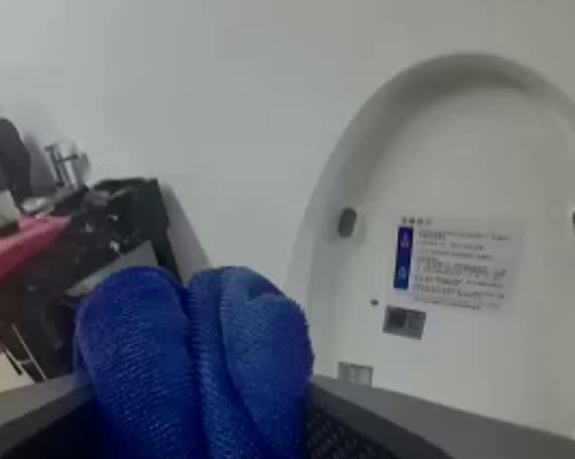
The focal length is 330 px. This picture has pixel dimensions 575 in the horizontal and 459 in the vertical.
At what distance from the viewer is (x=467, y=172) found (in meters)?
0.363

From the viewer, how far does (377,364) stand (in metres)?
0.499

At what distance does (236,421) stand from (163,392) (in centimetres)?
2.1

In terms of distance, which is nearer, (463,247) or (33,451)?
(33,451)

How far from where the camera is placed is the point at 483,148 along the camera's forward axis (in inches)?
13.71

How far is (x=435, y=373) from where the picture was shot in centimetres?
46.4

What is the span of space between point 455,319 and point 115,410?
0.448 metres

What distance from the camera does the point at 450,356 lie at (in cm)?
44.8

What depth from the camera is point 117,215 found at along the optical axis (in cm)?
65.2

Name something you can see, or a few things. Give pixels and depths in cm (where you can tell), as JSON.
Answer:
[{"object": "printed label", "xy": [457, 267], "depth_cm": 40.5}, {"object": "black desk", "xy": [107, 232]}, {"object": "white toilet lid", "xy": [491, 195], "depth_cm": 36.2}, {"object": "blue cloth", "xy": [197, 408]}, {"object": "pink cloth", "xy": [5, 263]}]

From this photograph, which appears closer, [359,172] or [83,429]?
[83,429]

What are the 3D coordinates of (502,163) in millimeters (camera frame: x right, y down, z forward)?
(241, -67, 345)

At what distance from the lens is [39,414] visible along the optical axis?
56 mm

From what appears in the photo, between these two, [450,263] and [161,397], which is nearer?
[161,397]

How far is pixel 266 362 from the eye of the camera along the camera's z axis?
9.1cm

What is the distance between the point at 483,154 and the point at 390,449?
37.0 cm

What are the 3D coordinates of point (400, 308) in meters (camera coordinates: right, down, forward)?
(0.156, 0.107, 0.453)

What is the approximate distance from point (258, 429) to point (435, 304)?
406mm
